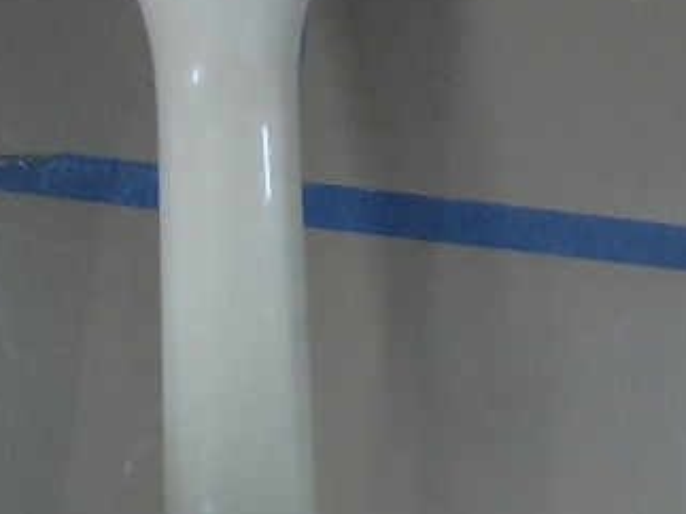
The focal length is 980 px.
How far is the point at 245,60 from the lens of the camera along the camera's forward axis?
156 mm

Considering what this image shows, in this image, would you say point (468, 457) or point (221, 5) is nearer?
point (221, 5)

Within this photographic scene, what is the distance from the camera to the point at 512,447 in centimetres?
23.1

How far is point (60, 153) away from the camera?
0.694 feet

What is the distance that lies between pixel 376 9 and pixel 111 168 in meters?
0.07

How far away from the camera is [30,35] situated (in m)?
0.21

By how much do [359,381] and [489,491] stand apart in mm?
41

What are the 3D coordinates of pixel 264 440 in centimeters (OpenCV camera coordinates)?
(-1.2, 2.8, 14.5)

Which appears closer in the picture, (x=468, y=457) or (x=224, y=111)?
(x=224, y=111)

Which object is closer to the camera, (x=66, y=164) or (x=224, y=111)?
(x=224, y=111)

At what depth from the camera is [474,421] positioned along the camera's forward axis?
229 millimetres

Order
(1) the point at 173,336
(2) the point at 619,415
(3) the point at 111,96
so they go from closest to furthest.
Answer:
(1) the point at 173,336 → (3) the point at 111,96 → (2) the point at 619,415

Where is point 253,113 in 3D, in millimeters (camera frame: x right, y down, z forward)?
(-14, -22, 155)

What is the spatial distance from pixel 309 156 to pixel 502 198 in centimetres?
4.4

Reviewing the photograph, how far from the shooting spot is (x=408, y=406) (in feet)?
0.74

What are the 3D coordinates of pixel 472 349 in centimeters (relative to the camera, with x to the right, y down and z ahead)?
(2.9, 2.1, 22.6)

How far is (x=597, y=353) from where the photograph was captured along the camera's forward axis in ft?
0.75

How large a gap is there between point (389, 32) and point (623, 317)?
8.3 cm

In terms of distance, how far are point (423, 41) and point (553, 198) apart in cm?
4.5

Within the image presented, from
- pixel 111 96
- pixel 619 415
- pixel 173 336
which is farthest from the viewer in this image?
pixel 619 415

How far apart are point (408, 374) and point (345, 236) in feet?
0.12

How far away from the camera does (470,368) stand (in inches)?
8.93

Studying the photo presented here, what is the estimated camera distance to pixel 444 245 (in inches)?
8.74
